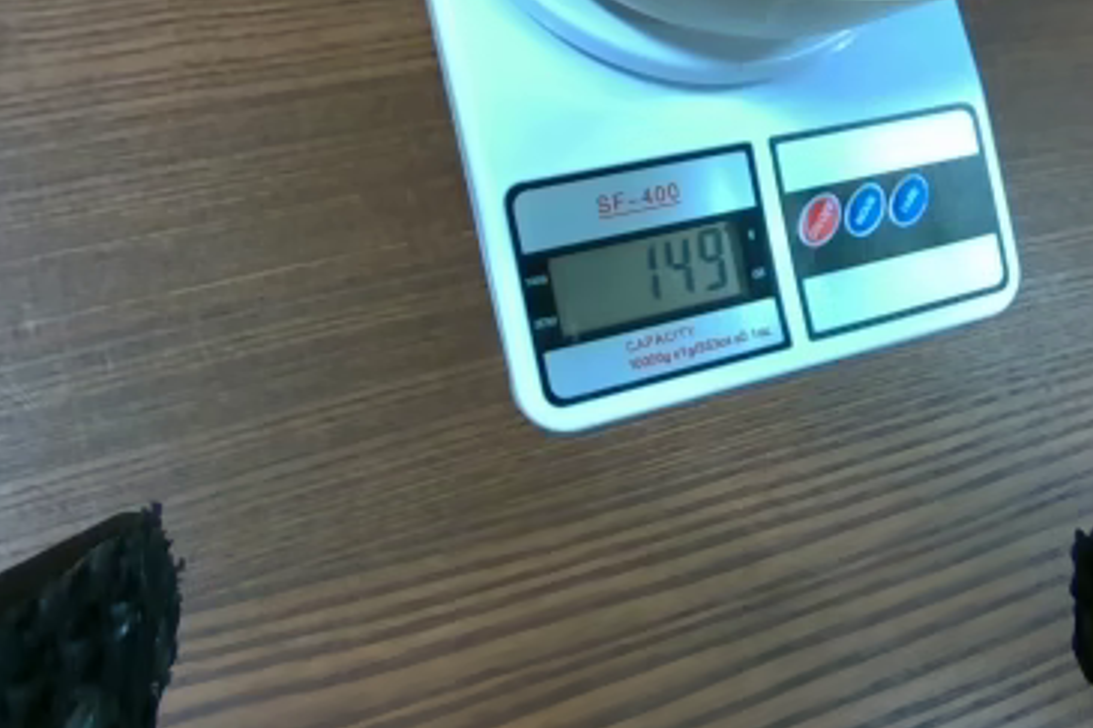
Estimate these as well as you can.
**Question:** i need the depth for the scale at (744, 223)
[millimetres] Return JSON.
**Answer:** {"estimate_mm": 257}

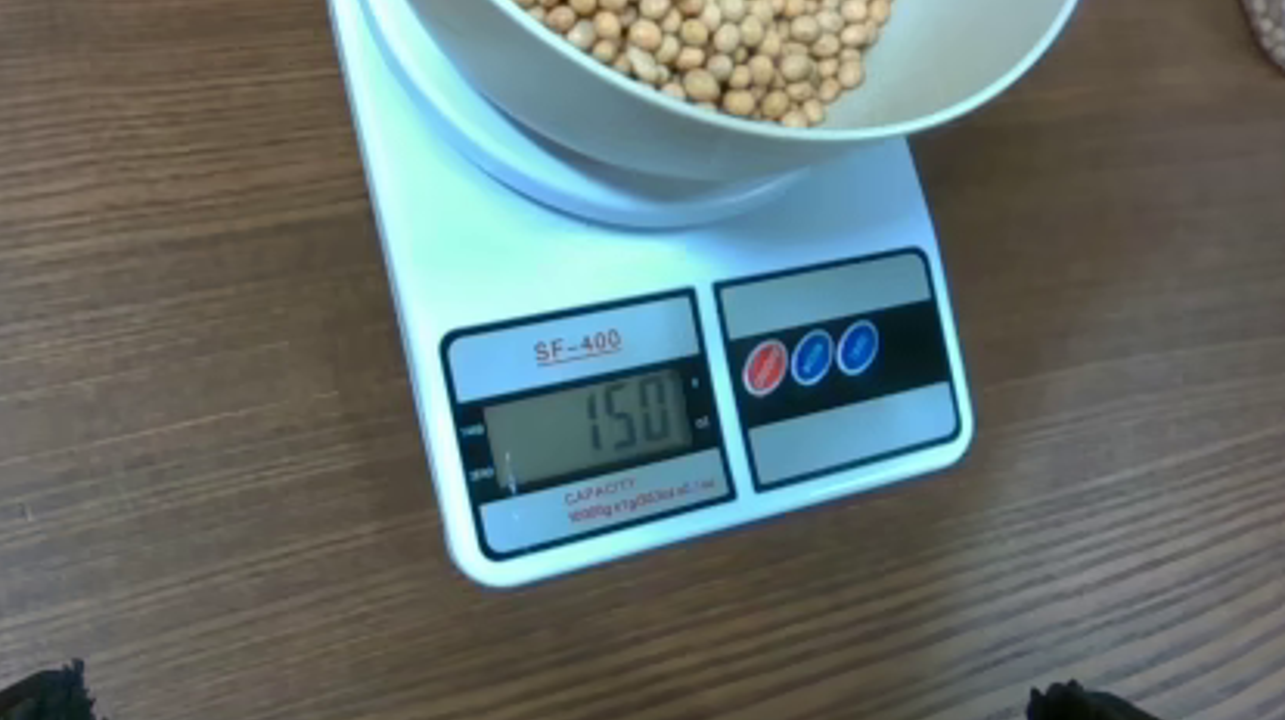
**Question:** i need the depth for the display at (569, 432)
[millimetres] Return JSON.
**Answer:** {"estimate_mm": 246}

